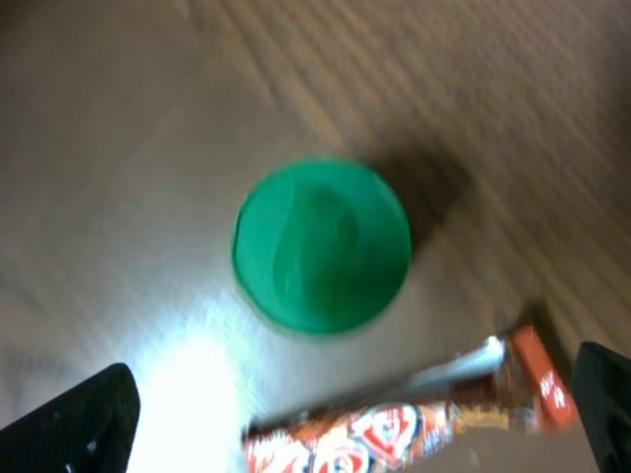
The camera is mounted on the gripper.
Out of the spot at (155, 187) and the spot at (625, 170), the one further from the camera is the spot at (155, 187).
The vector from the spot at (30, 176) to the spot at (155, 187) has a length of 8 cm.
Depth-wise, of the spot at (581, 205) and the spot at (30, 176), the nearer is the spot at (581, 205).
The range from the camera to the spot at (613, 57) is 21 cm.
The actual distance between the spot at (364, 402) and the spot at (199, 38) is close to 23 cm.
From the look of it, the spot at (364, 402) is 23 cm from the camera.
The spot at (613, 57) and the spot at (625, 170) sit about 6 cm from each other.
The spot at (199, 38) lies at roughly 25 cm from the camera.
